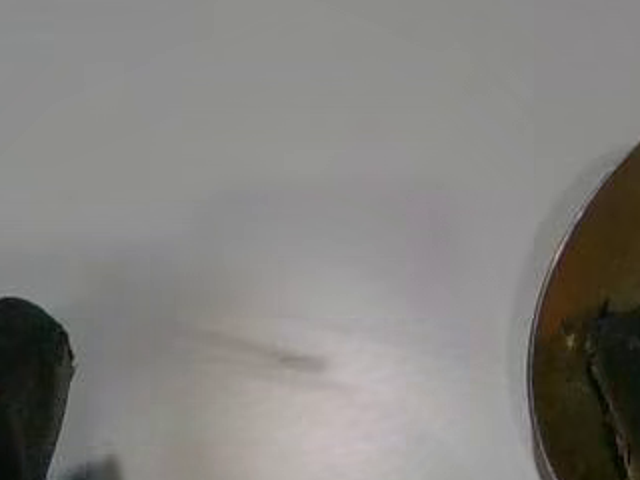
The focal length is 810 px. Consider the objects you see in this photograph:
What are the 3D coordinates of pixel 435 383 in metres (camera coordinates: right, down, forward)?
(0.017, 0.021, 0.119)

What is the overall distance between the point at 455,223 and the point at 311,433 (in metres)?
0.04

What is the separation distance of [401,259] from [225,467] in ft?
0.14

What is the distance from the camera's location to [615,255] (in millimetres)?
108

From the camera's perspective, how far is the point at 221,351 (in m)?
0.12

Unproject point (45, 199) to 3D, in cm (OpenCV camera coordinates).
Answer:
(-4.7, -0.7, 13.6)

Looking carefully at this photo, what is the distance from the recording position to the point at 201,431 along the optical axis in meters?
0.12

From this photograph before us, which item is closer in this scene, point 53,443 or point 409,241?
point 53,443

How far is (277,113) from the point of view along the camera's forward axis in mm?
143

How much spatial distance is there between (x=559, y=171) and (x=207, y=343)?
6.3 cm

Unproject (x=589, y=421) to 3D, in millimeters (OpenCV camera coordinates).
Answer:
(34, 23, 104)

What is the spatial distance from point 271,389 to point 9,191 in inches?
2.27

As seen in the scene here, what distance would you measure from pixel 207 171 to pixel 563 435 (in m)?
0.07

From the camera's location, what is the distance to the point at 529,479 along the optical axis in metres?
0.11

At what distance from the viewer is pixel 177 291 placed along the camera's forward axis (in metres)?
0.13

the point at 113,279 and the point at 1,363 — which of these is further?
the point at 113,279

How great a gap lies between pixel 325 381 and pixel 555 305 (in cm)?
3.6

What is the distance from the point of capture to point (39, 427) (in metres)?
0.08

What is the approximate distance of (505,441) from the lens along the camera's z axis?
0.11 m

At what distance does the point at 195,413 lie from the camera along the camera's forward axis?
0.393 ft

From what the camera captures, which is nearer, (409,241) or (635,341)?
(635,341)
